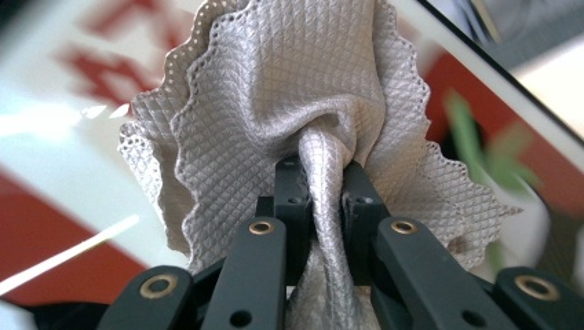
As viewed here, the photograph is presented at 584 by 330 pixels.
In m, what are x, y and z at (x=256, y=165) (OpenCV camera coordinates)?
(-0.011, 0.000, 0.097)

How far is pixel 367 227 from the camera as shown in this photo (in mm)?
76

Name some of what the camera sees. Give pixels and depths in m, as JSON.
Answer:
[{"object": "grey cloth", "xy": [303, 83], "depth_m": 0.091}]

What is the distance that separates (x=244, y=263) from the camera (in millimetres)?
60

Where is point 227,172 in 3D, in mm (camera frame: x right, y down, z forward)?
(-20, 2, 94)

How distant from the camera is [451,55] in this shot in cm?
14.7

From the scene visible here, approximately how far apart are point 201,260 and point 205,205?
0.69 inches

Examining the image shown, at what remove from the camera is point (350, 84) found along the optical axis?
9.6 cm

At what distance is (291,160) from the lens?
97mm

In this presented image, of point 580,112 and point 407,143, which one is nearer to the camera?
point 407,143

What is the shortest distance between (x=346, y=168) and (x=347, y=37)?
0.131 ft

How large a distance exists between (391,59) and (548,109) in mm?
114

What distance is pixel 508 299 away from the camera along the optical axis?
0.054 metres

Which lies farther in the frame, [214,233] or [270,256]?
[214,233]

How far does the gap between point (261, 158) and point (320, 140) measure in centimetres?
2.1

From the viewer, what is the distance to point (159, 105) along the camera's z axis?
88 mm

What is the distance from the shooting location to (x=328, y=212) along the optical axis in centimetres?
7.9

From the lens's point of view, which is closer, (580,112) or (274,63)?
(274,63)
